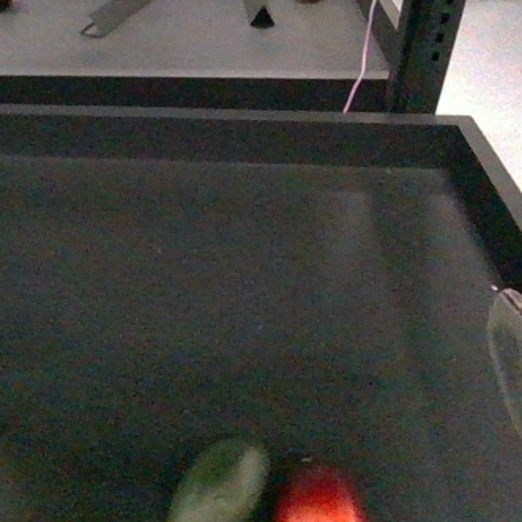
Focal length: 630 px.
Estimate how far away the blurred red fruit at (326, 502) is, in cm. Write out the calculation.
Actual span ≈ 5.5 cm
Edges: (278, 502), (358, 502)
Span in the image = 358 - 278 = 80 px
Distance from the camera = focal length * actual span / span in the image = 630 * 5.5 / 80 = 43.3 cm
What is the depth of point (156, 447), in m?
0.507
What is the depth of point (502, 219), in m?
0.689
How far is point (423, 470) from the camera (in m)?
0.487
